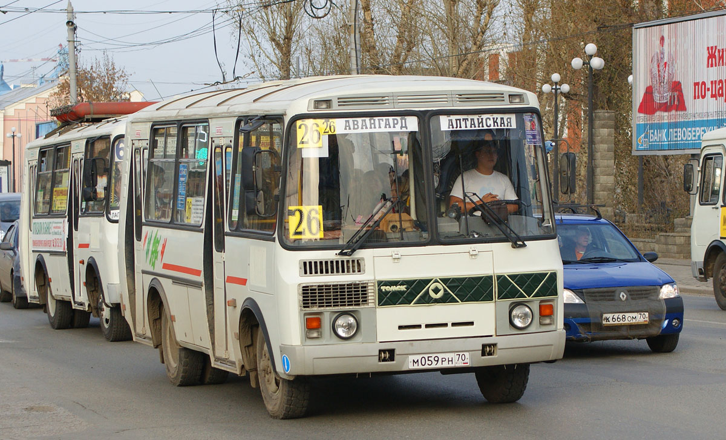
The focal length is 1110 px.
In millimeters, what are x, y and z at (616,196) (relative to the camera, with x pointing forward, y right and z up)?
(40031, 9152, 851)

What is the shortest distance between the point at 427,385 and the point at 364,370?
96.8 inches

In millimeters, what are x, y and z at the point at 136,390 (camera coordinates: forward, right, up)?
(10469, -2137, -1609)

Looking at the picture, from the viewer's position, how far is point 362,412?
8750mm

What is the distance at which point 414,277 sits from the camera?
7.86 metres

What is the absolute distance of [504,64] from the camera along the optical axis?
46.0m

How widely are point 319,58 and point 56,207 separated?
36.1 metres

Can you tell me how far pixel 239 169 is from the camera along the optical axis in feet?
28.9

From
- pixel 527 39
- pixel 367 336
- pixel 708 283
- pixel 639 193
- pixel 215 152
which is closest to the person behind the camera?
pixel 367 336

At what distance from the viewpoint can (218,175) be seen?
30.4 ft

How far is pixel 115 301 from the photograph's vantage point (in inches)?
567

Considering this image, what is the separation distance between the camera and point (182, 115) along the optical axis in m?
10.2

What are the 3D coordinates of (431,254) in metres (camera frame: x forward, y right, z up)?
(7.90, 0.48, -0.25)

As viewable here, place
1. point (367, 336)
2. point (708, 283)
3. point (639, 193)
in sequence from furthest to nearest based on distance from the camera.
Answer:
point (639, 193)
point (708, 283)
point (367, 336)

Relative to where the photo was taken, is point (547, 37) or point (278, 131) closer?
point (278, 131)

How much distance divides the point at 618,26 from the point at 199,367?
32303 millimetres

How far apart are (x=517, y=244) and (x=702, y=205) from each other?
11788mm

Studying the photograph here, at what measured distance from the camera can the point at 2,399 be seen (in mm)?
10016

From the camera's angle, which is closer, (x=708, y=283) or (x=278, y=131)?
(x=278, y=131)

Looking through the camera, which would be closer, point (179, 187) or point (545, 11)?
point (179, 187)

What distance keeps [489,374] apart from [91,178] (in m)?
7.79

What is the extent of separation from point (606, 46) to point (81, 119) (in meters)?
28.1

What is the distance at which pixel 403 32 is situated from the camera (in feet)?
150
